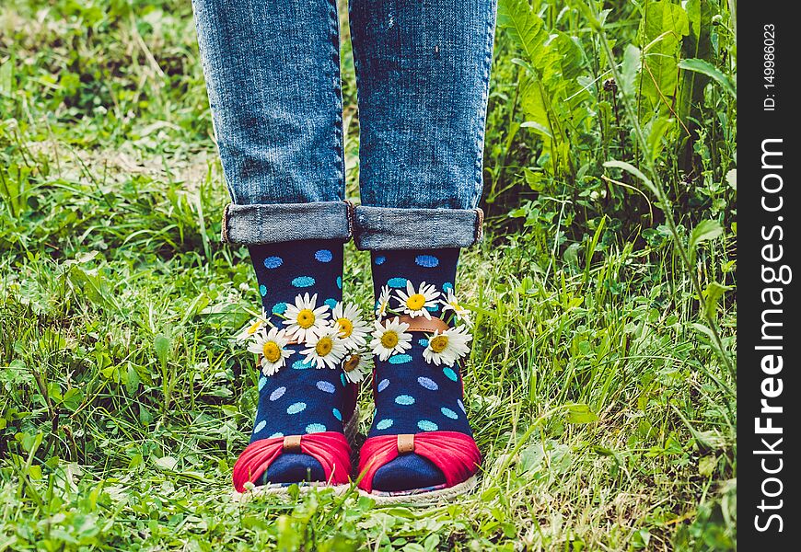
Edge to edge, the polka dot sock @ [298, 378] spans 0.08 m.
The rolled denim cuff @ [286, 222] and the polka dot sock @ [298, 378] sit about 0.15 m from each other.
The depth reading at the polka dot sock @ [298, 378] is 1.23 m.
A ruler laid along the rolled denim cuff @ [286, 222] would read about 0.12 m.
